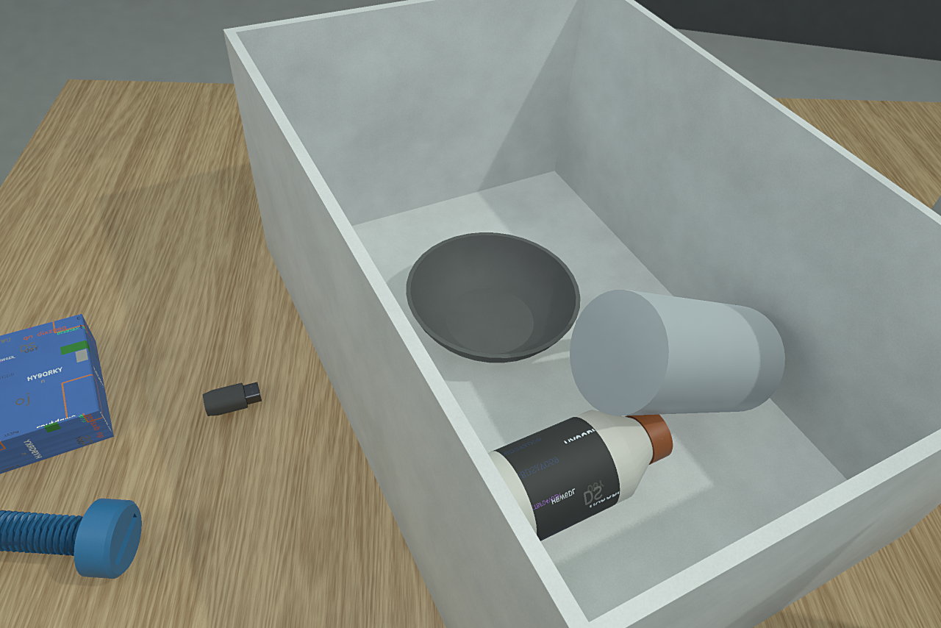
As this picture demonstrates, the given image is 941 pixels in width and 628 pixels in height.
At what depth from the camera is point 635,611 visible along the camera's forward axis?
198 millimetres

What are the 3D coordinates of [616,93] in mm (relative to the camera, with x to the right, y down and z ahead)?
(106, -160, 509)

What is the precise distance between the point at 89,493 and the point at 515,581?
28.2cm

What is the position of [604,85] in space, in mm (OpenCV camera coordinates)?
(99, -168, 519)

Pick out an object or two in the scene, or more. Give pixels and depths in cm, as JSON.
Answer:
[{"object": "plug", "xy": [231, 398], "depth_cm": 42.6}, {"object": "mug", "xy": [673, 355], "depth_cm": 34.5}]

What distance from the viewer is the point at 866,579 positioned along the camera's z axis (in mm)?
386

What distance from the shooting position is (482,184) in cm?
58.9

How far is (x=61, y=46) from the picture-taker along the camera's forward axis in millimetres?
2278

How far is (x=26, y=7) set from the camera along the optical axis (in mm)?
2439

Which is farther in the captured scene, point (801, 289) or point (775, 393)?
point (775, 393)

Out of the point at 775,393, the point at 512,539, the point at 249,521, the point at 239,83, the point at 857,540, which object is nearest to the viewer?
the point at 512,539

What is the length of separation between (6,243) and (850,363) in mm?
575

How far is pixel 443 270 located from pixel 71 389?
24.2 cm

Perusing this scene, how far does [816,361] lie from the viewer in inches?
16.46

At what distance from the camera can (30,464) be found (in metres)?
0.401

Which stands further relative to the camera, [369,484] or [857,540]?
[369,484]

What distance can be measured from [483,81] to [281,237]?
0.621 feet

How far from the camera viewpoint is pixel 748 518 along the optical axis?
1.324 feet
